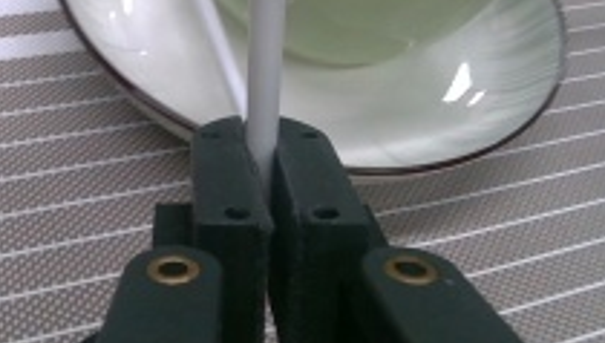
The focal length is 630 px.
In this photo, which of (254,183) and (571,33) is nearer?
(254,183)

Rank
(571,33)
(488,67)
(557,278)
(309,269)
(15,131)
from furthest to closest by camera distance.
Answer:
(571,33)
(488,67)
(557,278)
(15,131)
(309,269)

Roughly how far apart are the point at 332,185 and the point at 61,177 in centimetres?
12.2

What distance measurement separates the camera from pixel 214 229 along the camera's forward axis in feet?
0.253

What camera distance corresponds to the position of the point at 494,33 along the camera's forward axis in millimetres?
245

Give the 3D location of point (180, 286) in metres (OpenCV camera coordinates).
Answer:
(-0.014, 0.013, 0.068)

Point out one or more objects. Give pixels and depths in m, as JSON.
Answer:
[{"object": "saucer", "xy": [445, 99], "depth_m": 0.229}]

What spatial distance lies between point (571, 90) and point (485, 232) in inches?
3.38

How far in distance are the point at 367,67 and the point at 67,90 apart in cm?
10.5

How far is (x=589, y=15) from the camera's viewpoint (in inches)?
11.63

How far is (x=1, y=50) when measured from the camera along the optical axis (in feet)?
0.666

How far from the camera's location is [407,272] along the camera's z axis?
0.078 metres

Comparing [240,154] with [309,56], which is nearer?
[240,154]

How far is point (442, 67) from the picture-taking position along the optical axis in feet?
0.782

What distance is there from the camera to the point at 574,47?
0.919ft

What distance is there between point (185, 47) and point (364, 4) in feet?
0.229

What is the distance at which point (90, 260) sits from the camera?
170mm

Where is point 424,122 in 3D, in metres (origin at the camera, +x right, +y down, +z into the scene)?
(0.040, -0.017, 0.220)
